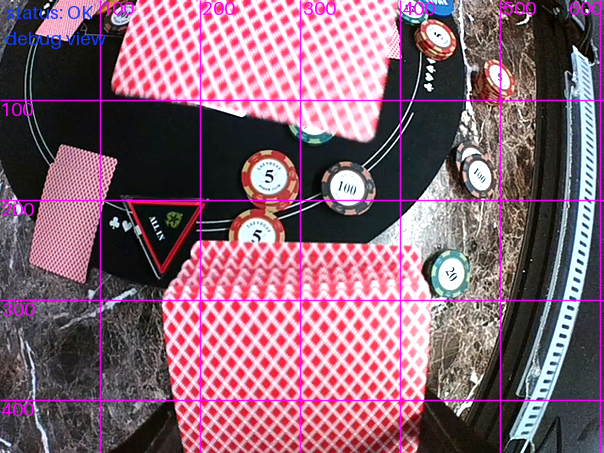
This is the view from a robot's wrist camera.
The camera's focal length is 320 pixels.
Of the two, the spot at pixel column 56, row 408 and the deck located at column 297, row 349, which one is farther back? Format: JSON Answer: {"estimate": "spot at pixel column 56, row 408"}
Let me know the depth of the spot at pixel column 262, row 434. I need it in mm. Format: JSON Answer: {"estimate_mm": 69}
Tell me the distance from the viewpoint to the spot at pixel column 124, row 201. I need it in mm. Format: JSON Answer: {"estimate_mm": 223}
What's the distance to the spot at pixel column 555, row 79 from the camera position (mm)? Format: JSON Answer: {"estimate_mm": 286}
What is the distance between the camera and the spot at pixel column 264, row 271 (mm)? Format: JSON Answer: {"estimate_mm": 78}
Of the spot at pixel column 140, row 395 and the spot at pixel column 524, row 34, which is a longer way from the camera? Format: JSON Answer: {"estimate": "spot at pixel column 524, row 34"}
